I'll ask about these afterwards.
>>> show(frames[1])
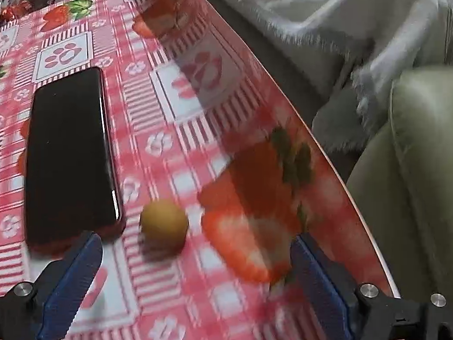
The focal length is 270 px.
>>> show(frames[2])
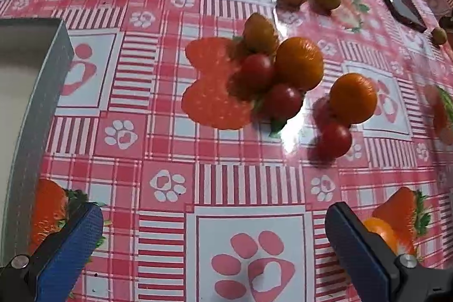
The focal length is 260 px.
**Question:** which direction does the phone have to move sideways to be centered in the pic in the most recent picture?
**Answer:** left

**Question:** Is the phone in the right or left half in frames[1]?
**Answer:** left

